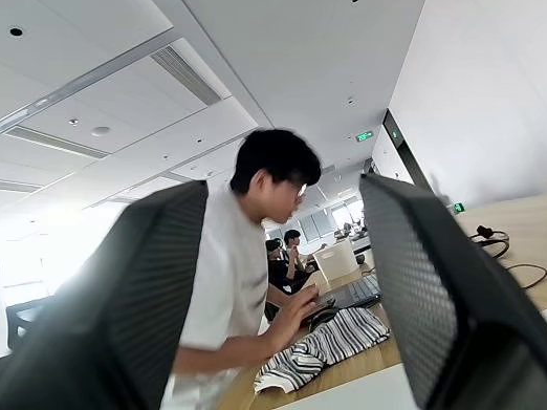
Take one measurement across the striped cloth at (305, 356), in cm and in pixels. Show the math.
True size ≈ 27.9 cm
Endpoints: (253, 386), (376, 317)
Size in the image = √((376 - 253)² + (386 - 317)²) = 141 px
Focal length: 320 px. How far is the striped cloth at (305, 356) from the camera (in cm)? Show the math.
Depth = focal length × true size / size in the image = 320 × 27.9 / 141 = 63.3 cm
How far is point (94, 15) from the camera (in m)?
1.330
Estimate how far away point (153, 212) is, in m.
0.072
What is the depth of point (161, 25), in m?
1.486
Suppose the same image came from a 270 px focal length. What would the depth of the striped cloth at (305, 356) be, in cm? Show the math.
Depth = focal length × true size / size in the image = 270 × 27.9 / 141 = 53.4 cm
